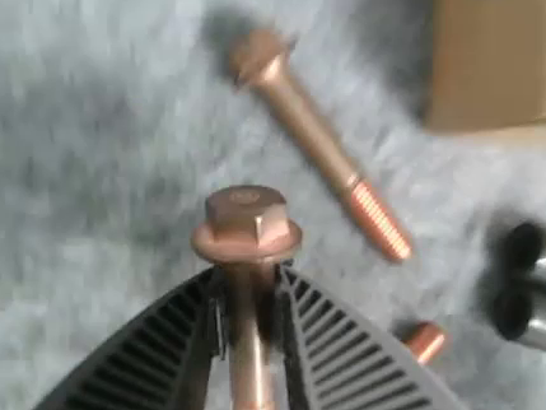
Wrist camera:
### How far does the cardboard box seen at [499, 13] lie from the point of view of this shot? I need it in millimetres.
141

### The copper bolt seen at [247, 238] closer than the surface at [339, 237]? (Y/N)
Y.

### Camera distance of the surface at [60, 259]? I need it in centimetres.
15

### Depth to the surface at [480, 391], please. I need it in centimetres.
18

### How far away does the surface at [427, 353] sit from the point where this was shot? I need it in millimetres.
166

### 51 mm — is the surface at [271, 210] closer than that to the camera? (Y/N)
N.

